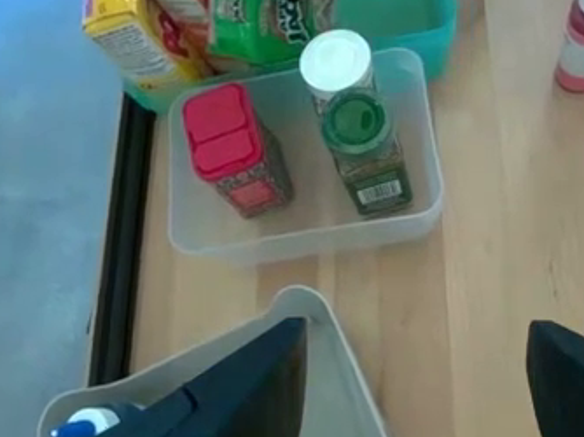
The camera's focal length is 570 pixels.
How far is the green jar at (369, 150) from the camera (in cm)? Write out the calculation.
Real span ≈ 3.9 cm
Edge pixels: (337, 165), (396, 139)
Apparent span = sqrt((396 - 337)^2 + (165 - 139)^2) = 64 px
Depth = focal length * real span / apparent span = 570 * 3.9 / 64 = 34.7 cm
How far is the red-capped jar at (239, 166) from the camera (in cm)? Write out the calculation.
Real span ≈ 9.5 cm
Edge pixels: (213, 88), (255, 214)
Apparent span = sqrt((255 - 213)^2 + (214 - 88)^2) = 133 px
Depth = focal length * real span / apparent span = 570 * 9.5 / 133 = 40.7 cm
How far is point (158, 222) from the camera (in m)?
0.459
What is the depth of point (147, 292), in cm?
44.1
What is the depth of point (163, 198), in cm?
46.7
